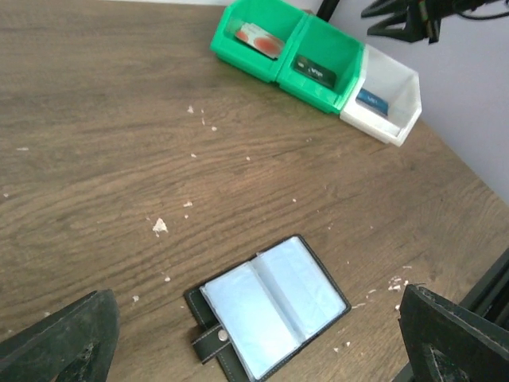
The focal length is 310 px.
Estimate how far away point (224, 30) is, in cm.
50.8
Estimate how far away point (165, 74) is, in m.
0.473
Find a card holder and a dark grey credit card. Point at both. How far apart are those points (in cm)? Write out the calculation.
Card holder: pixel (260, 310), depth ≈ 30.1 cm
Dark grey credit card: pixel (313, 71), depth ≈ 62.3 cm
Gap in the image plane ≈ 37.5 cm
Depth gap = 62.3 - 30.1 = 32.2 cm
Distance = √(gap in the image plane² + depth gap²) = √(37.5² + 32.2²) = 49.4 cm
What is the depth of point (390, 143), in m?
0.577
